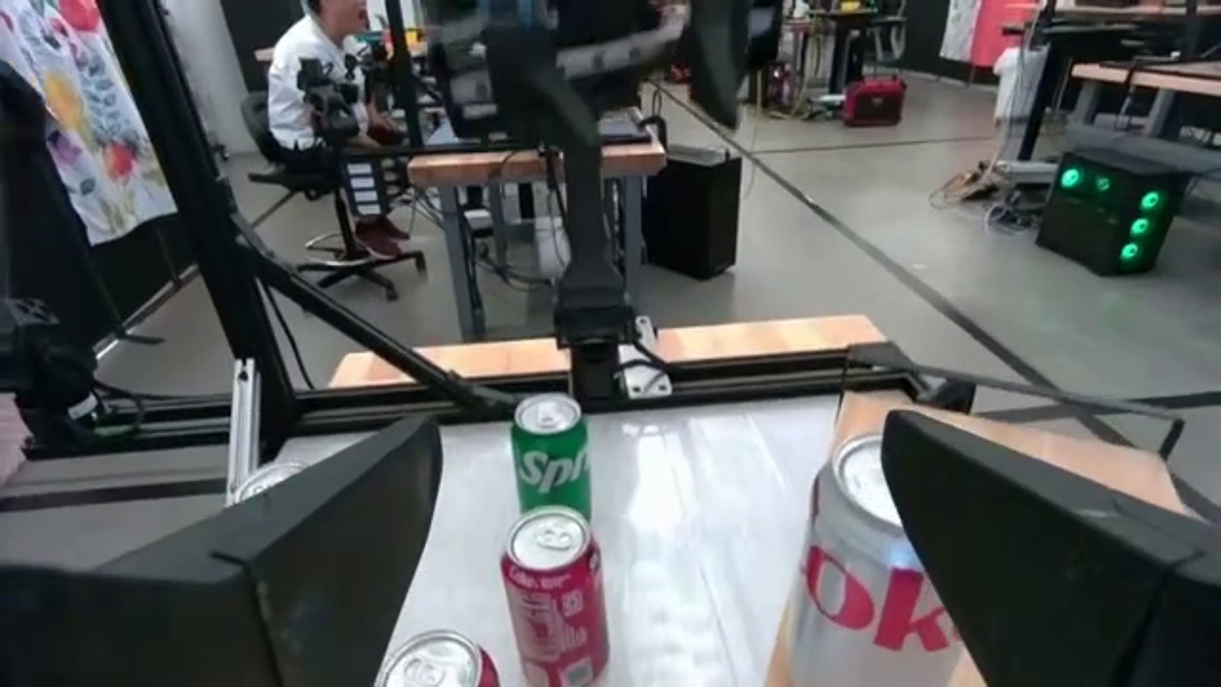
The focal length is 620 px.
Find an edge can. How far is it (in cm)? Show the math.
Pixel: (548, 418)
Endpoints: (513, 460), (585, 454)
Apparent size = √((585 − 513)² + (460 − 454)²) = 72 px
Real size ≈ 6.0 cm
Depth = focal length × real size ÷ apparent size = 620 × 6.0 ÷ 72 = 51.7 cm
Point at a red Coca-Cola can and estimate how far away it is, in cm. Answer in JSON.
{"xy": [439, 659], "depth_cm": 32.3}
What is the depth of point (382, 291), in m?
2.963
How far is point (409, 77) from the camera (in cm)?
210.6
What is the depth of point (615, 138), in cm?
195.7
